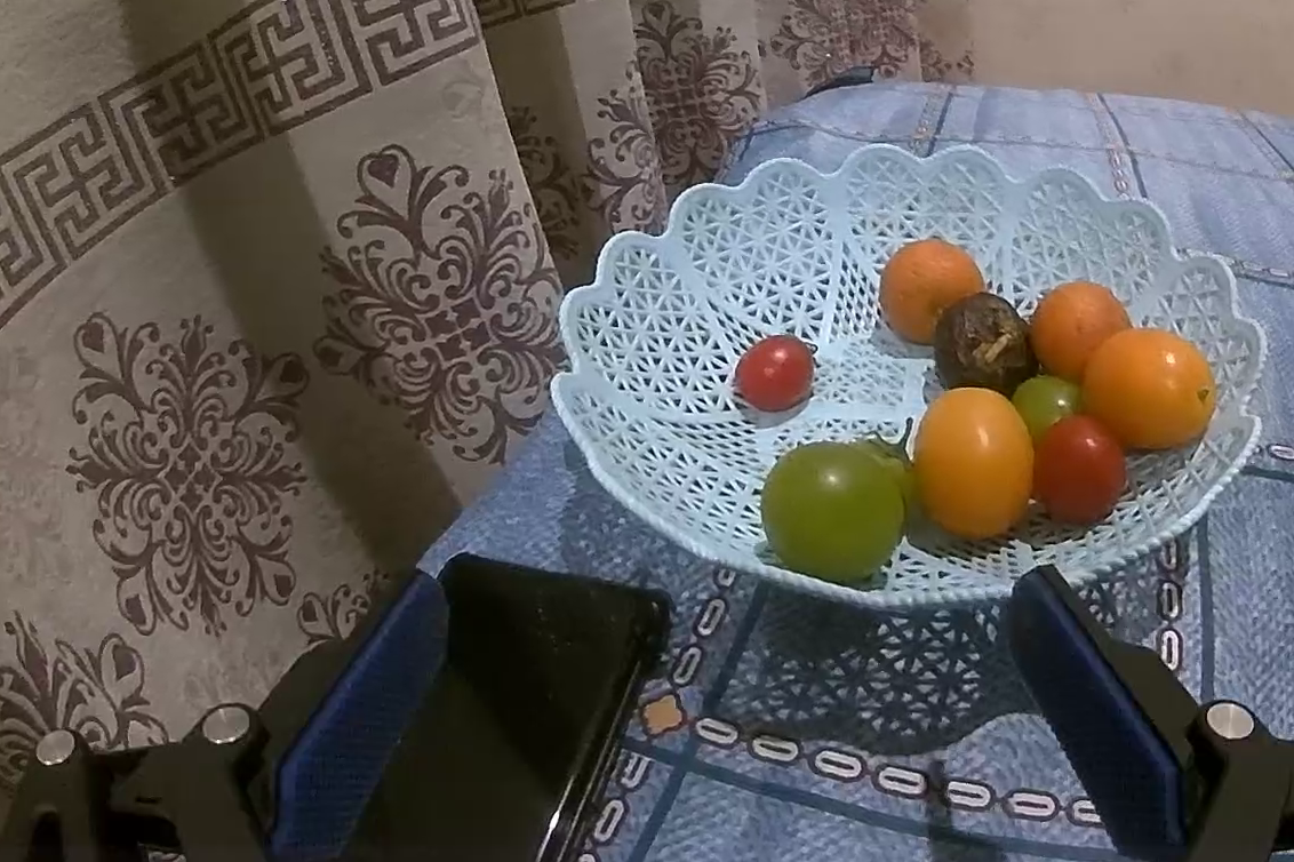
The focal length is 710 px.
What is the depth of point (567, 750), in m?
0.157
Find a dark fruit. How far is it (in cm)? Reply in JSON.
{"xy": [980, 338], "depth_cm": 21.5}
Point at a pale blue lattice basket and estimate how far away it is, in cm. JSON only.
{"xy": [776, 250], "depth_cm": 28.2}
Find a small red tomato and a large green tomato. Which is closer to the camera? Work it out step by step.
Small red tomato: pixel (776, 369), depth ≈ 23.6 cm
Large green tomato: pixel (833, 515), depth ≈ 15.4 cm
Comparison: 15.4 < 23.6
Closer to the camera: large green tomato
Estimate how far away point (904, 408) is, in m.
0.235
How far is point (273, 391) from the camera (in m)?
0.254
